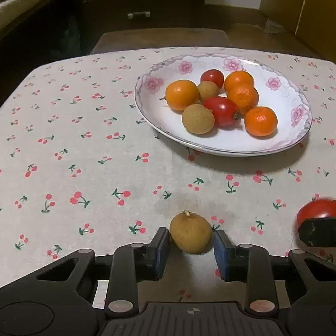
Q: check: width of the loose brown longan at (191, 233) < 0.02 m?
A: no
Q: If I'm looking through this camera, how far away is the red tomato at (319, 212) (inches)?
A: 5.7
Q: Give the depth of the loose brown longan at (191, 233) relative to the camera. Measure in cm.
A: 14.8
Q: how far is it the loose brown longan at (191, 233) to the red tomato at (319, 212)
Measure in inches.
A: 3.4
